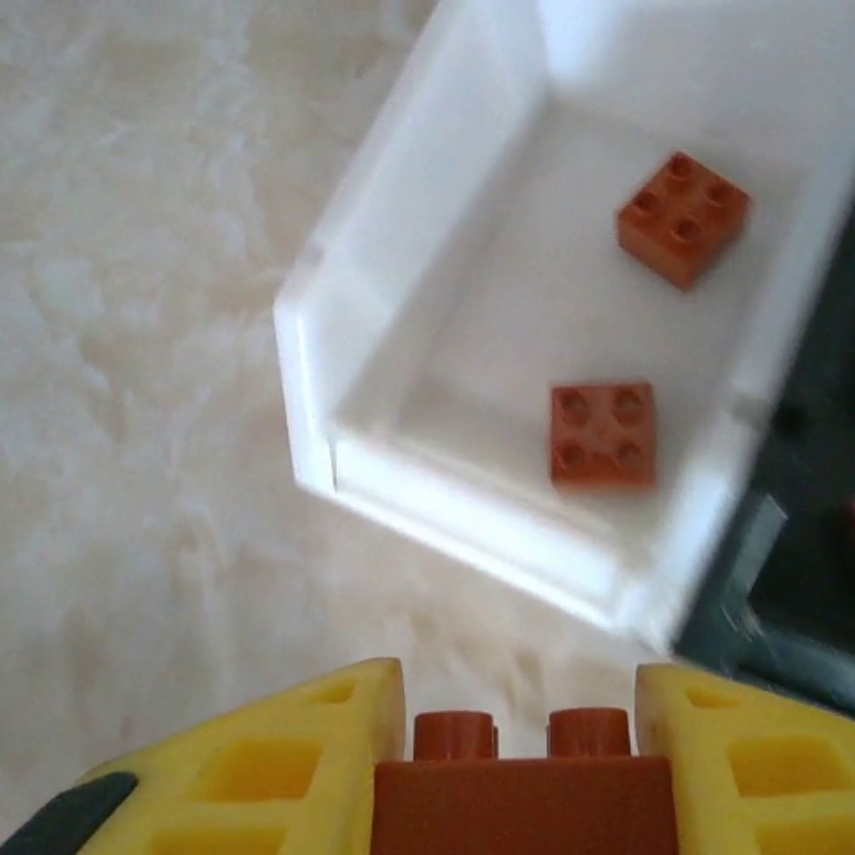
Give me the width of the orange-brown brick seen at (688, 212), please.
(A) 0.5 centimetres
(B) 1.7 centimetres
(C) 0.9 centimetres
(D) 3.3 centimetres
D
From this vantage point, how far off is the white bin?
(A) 12.5 centimetres
(B) 25.1 centimetres
B
